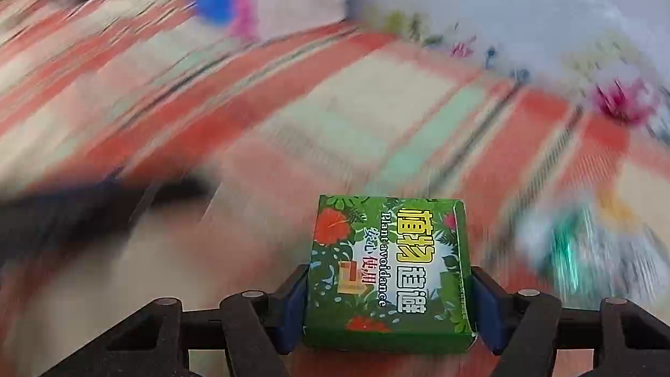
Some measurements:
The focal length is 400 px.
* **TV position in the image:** Can't see any TV.
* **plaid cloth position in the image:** x=333, y=124
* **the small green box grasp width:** 0.053 metres.
